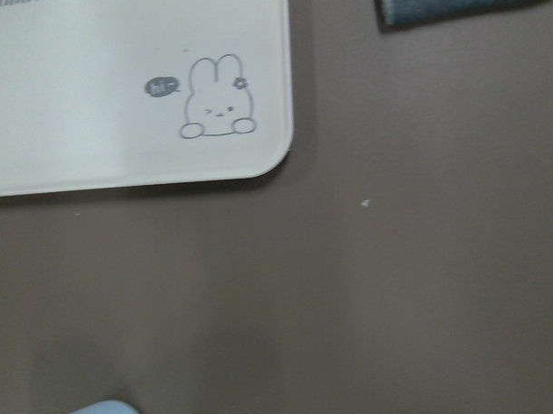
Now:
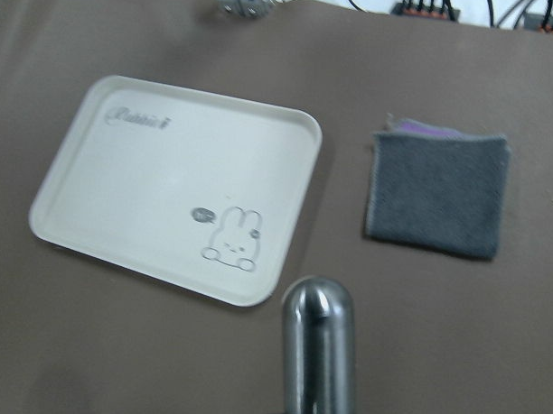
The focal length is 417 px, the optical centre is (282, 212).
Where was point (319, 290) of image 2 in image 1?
moved
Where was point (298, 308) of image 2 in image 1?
moved
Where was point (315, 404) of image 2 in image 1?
moved
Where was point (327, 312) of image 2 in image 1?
moved
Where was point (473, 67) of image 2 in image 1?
out of view
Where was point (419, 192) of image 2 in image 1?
out of view
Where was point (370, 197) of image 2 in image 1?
out of view
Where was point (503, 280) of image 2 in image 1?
out of view
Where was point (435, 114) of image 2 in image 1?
out of view
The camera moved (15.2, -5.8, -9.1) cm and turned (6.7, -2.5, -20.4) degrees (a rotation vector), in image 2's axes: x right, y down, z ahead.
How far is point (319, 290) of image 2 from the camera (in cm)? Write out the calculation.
Same point in image 1: it moved, so can't triangulate
Estimated depth: about 11.7 cm
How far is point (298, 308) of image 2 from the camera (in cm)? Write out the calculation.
Same point in image 1: it moved, so can't triangulate
Estimated depth: about 11.6 cm
